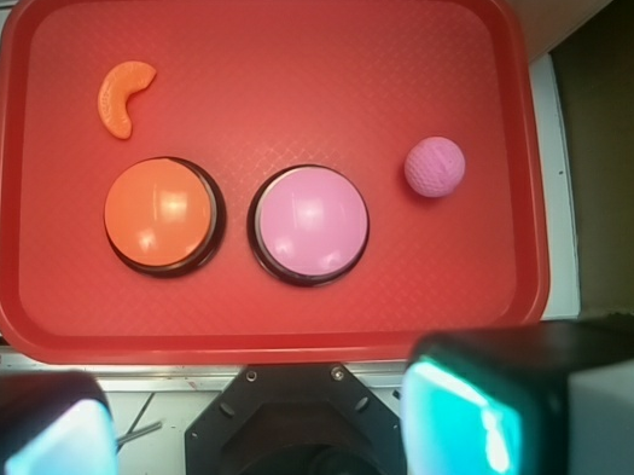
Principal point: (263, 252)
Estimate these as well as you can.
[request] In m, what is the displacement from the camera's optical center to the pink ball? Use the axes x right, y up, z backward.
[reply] [0.116, 0.057, -0.262]
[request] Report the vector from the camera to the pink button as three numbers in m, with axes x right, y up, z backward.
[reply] [0.032, 0.019, -0.265]
